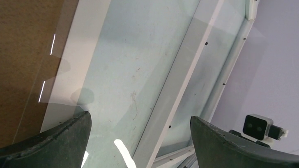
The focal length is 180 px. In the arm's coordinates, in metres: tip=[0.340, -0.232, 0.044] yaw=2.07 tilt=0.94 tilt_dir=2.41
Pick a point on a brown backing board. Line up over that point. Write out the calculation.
Brown backing board: pixel (2, 61)
Where the gripper would land: (108, 104)
Gap right in the picture ≈ -0.064 m
Gap up in the picture ≈ 0.066 m
Picture right, in the arm's axes = (cos(yaw), sin(yaw)) = (cos(2.07), sin(2.07)) = (-0.479, 0.878)
Picture up, in the arm's axes = (-sin(yaw), cos(yaw)) = (-0.878, -0.479)
Move = gap right × picture right + gap up × picture up = -0.064 × (-0.479, 0.878) + 0.066 × (-0.878, -0.479) = (-0.027, -0.088) m
Goal = tip + move = (0.340, -0.232) + (-0.027, -0.088) = (0.313, -0.320) m
Distance to move = √((-0.027)² + (-0.088)²) = 0.092 m
Lined up before the move (within 0.02 m)? 0.092 ≥ 0.02, so no
